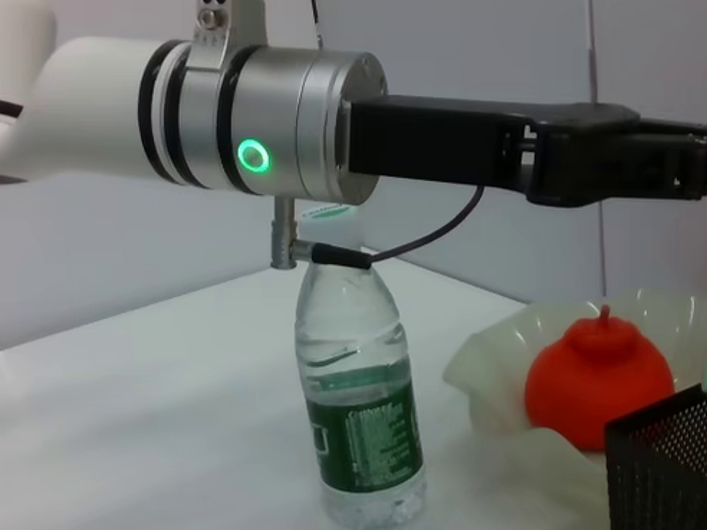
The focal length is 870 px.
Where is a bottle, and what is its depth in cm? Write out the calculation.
Position in the image: (351, 341)
Opposite edges: (340, 268), (377, 529)
Apparent size = √((377 - 340)² + (529 - 268)²) = 264 px
Real size ≈ 14.7 cm
Depth = focal length · real size / apparent size = 870 · 14.7 / 264 = 48.4 cm
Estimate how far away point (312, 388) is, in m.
0.455
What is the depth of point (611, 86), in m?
0.595
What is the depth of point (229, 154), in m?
0.353
